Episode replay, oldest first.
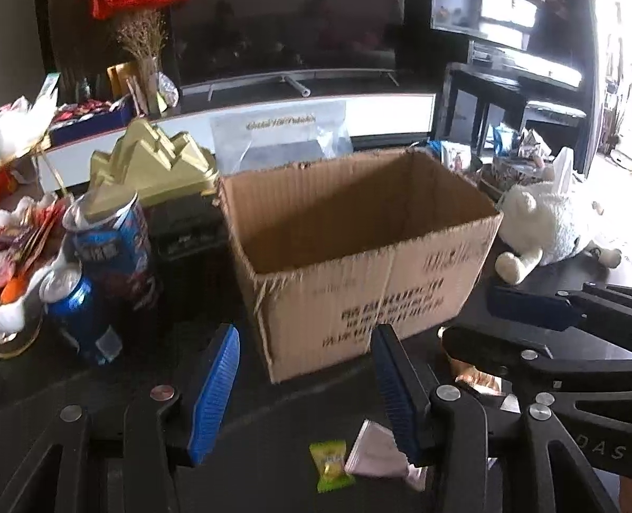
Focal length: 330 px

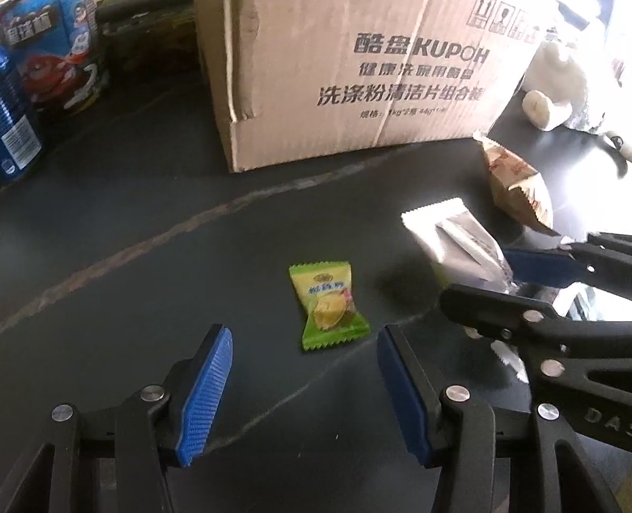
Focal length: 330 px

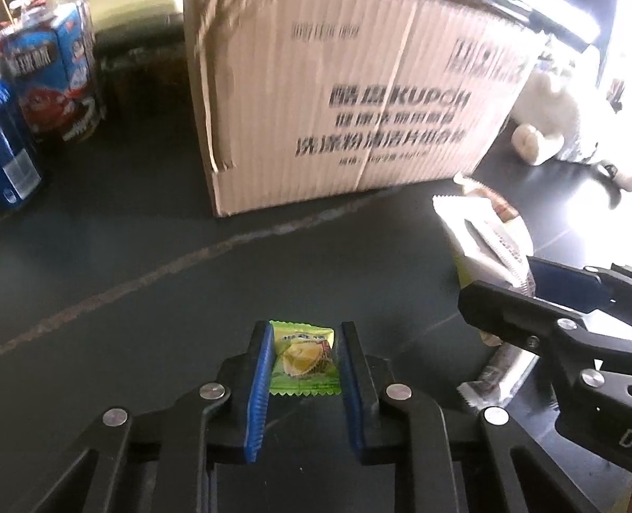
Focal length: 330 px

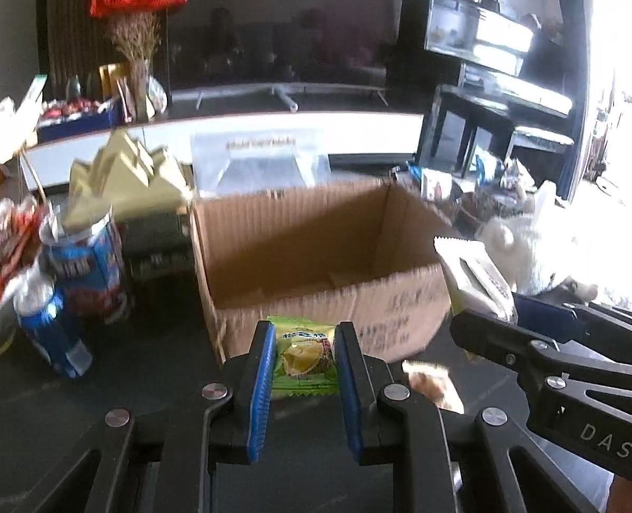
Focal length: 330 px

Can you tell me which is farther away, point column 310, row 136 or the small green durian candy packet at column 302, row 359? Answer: Of the pair point column 310, row 136 and the small green durian candy packet at column 302, row 359, the one farther out is point column 310, row 136.
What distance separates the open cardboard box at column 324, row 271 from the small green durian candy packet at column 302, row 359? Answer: The actual distance between the open cardboard box at column 324, row 271 and the small green durian candy packet at column 302, row 359 is close to 302 millimetres.
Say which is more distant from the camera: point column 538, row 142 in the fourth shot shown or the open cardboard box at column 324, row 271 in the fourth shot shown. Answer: Seen from the camera, of point column 538, row 142 in the fourth shot shown and the open cardboard box at column 324, row 271 in the fourth shot shown the further one is point column 538, row 142 in the fourth shot shown.
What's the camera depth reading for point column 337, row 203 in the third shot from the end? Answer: Looking through the camera, point column 337, row 203 in the third shot from the end is about 195 millimetres away.
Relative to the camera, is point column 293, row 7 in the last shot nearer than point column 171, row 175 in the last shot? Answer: nope
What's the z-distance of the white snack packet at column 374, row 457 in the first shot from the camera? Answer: From the lens, the white snack packet at column 374, row 457 in the first shot is about 228 millimetres away.
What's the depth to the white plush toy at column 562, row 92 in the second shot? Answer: The distance from the camera to the white plush toy at column 562, row 92 in the second shot is 283 millimetres.
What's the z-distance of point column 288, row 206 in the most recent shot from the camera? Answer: The depth of point column 288, row 206 in the most recent shot is 336 millimetres.
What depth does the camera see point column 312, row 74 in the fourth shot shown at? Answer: The picture puts point column 312, row 74 in the fourth shot shown at a depth of 1456 millimetres.
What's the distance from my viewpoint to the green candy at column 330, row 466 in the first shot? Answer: The green candy at column 330, row 466 in the first shot has a depth from the camera of 229 millimetres.
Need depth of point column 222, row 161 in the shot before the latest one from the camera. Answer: Point column 222, row 161 in the shot before the latest one appears at a camera distance of 168 millimetres.
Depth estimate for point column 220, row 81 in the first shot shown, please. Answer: As far as I can tell, point column 220, row 81 in the first shot shown is 1352 millimetres from the camera.
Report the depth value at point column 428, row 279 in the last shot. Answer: The estimated depth of point column 428, row 279 in the last shot from the camera is 254 millimetres.
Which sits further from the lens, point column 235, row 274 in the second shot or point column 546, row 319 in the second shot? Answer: Of point column 546, row 319 in the second shot and point column 235, row 274 in the second shot, the more distant from the viewpoint is point column 235, row 274 in the second shot.
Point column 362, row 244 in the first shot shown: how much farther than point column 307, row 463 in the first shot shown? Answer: The camera's distance to point column 362, row 244 in the first shot shown is greater than its distance to point column 307, row 463 in the first shot shown by 184 millimetres.
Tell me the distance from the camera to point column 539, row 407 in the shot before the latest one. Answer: The camera sees point column 539, row 407 in the shot before the latest one at a depth of 160 millimetres.
